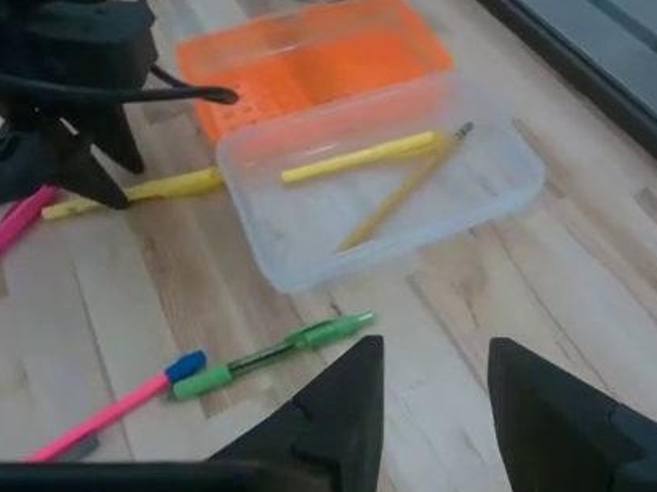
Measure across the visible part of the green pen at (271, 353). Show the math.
Actual size: about 13.5 cm
Edge pixels: (171, 393), (374, 313)
Size in the image = sqrt((374 - 171)^2 + (393 - 313)^2) = 218 px
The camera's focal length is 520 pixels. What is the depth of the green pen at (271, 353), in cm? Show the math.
Distance from the camera = focal length * actual size / size in the image = 520 * 13.5 / 218 = 32.2 cm
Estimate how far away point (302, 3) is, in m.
0.539
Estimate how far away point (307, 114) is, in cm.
39.8
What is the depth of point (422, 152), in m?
0.425
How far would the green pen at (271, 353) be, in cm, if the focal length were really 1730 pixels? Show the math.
Distance from the camera = focal length * actual size / size in the image = 1730 * 13.5 / 218 = 107.1 cm
